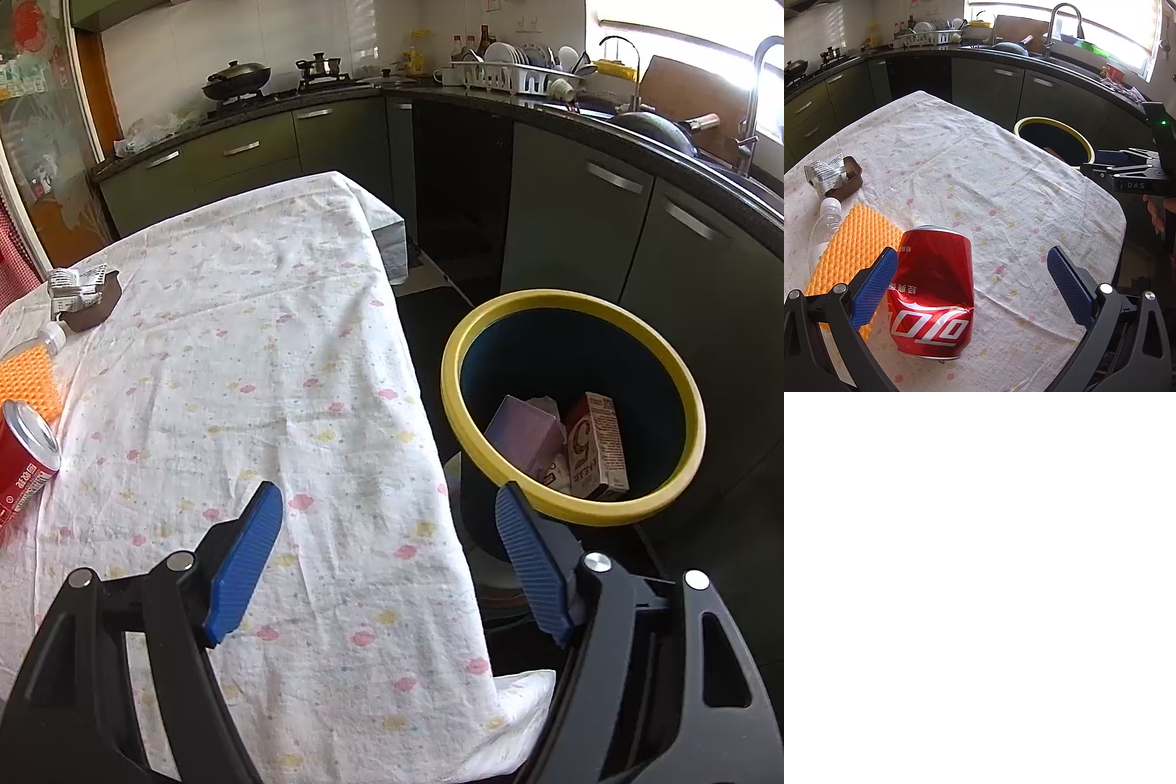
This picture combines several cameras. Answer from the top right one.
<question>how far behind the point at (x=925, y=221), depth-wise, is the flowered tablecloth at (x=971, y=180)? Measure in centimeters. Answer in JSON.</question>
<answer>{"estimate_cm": 4.7}</answer>
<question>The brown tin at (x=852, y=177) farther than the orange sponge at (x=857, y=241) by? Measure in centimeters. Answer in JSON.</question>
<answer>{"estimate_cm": 8.6}</answer>
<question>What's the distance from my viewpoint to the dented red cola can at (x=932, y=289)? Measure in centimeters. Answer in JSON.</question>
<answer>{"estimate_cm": 12.5}</answer>
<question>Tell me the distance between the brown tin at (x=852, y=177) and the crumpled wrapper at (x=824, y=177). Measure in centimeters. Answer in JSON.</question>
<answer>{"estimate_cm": 4.5}</answer>
